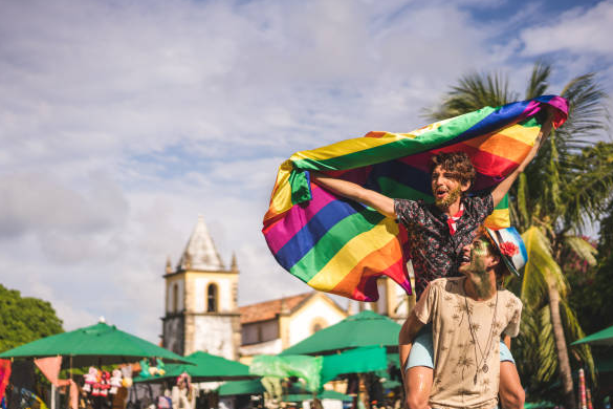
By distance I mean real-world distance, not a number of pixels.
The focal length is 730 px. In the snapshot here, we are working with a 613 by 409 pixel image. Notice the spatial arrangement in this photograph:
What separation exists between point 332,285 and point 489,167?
121 centimetres

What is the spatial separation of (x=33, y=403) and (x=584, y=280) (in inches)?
558

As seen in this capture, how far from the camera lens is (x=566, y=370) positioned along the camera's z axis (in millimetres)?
13679

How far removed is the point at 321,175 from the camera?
4.50m

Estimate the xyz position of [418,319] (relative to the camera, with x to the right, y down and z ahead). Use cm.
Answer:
(54, 55, 354)

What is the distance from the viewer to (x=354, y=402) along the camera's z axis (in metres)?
16.1

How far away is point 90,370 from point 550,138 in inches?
395

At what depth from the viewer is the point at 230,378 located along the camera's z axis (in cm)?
2379

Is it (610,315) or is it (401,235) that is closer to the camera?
(401,235)

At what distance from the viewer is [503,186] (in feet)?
14.1

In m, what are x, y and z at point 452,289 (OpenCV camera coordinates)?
(0.70, 0.41, 3.53)

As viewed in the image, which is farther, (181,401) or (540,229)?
(181,401)

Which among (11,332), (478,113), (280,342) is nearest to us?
(478,113)

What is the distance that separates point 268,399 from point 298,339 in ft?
143

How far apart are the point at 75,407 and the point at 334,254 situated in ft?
36.2

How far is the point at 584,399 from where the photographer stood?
13422mm

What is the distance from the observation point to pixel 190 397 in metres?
19.1

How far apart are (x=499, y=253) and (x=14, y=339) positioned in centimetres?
3806

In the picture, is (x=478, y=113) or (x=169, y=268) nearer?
(x=478, y=113)

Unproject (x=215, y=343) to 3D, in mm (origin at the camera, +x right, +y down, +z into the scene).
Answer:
(-7334, 11171, 59090)

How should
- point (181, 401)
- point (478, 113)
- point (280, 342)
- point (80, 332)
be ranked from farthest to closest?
point (280, 342) > point (181, 401) > point (80, 332) > point (478, 113)

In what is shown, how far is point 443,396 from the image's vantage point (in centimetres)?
351

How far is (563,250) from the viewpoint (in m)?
15.9
